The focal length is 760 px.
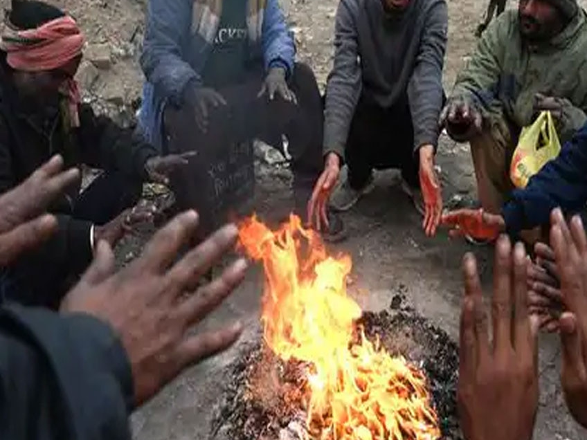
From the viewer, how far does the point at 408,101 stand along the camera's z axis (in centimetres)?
514

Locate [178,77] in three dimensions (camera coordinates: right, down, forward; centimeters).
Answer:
(-71, -89, 478)

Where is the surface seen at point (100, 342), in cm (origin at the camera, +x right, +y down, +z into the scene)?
(-36, 23, 142)

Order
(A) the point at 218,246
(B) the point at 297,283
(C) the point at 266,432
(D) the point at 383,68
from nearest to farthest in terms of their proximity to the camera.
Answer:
(A) the point at 218,246 < (C) the point at 266,432 < (B) the point at 297,283 < (D) the point at 383,68

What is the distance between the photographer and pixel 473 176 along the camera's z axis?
5.92 meters

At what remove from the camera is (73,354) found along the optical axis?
1.34 metres

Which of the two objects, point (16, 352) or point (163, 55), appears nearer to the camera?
point (16, 352)

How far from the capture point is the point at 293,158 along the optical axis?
528cm

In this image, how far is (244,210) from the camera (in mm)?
5453

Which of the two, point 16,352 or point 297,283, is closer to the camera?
point 16,352

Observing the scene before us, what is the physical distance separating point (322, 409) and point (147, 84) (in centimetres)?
273

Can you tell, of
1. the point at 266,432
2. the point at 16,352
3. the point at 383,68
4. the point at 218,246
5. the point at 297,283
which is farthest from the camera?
the point at 383,68

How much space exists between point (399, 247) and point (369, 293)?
627 millimetres

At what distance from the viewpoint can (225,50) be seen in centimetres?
523

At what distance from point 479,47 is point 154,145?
228 centimetres

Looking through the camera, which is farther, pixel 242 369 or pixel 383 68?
pixel 383 68

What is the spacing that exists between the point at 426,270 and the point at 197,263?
346 centimetres

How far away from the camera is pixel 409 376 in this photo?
3727 millimetres

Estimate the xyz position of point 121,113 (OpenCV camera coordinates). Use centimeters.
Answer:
(-144, -89, 645)

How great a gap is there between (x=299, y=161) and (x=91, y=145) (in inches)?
55.4

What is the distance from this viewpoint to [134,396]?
1.44m

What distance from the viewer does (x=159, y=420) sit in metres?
3.83

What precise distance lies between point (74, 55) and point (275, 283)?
165 cm
